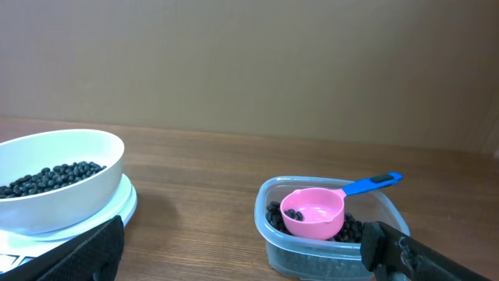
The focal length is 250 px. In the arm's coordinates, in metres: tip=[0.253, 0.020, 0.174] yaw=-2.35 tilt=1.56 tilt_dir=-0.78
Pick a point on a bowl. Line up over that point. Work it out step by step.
Bowl: pixel (37, 214)
Spot straight below the gripper: below the image
Error right in the image ≈ -0.206 m
Error up in the image ≈ 0.121 m
Image right, in the arm's axes = (cos(yaw), sin(yaw)) = (cos(-2.35), sin(-2.35)) = (-0.703, -0.711)
Image up, in the arm's axes = (-sin(yaw), cos(yaw)) = (0.711, -0.703)
Move = error right · image right + error up · image up = -0.206 · (-0.703, -0.711) + 0.121 · (0.711, -0.703) = (0.231, 0.061) m
New position = tip + move = (0.253, 0.020) + (0.231, 0.061) = (0.484, 0.081) m
Distance to move = √(0.231² + 0.061²) = 0.239 m
Lined up before moving (within 0.02 m)? 0.239 ≥ 0.02, so no
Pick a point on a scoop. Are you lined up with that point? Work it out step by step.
Scoop: pixel (317, 202)
Spot straight below the gripper: below the image
Error right in the image ≈ 0.095 m
Error up in the image ≈ 0.188 m
Image right, in the arm's axes = (cos(yaw), sin(yaw)) = (cos(-2.35), sin(-2.35)) = (-0.703, -0.711)
Image up, in the arm's axes = (-sin(yaw), cos(yaw)) = (0.711, -0.703)
Move = error right · image right + error up · image up = 0.095 · (-0.703, -0.711) + 0.188 · (0.711, -0.703) = (0.067, -0.200) m
New position = tip + move = (0.253, 0.020) + (0.067, -0.200) = (0.320, -0.180) m
Distance to move = √(0.067² + (-0.200)²) = 0.211 m
Lined up (within 0.02 m)? 0.211 ≥ 0.02, so no
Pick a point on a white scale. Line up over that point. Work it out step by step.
White scale: pixel (21, 247)
Spot straight below the gripper: below the image
Error right in the image ≈ -0.240 m
Error up in the image ≈ 0.125 m
Image right, in the arm's axes = (cos(yaw), sin(yaw)) = (cos(-2.35), sin(-2.35)) = (-0.703, -0.711)
Image up, in the arm's axes = (-sin(yaw), cos(yaw)) = (0.711, -0.703)
Move = error right · image right + error up · image up = -0.240 · (-0.703, -0.711) + 0.125 · (0.711, -0.703) = (0.258, 0.083) m
New position = tip + move = (0.253, 0.020) + (0.258, 0.083) = (0.511, 0.103) m
Distance to move = √(0.258² + 0.083²) = 0.271 m
Lined up before moving (within 0.02 m)? 0.271 ≥ 0.02, so no
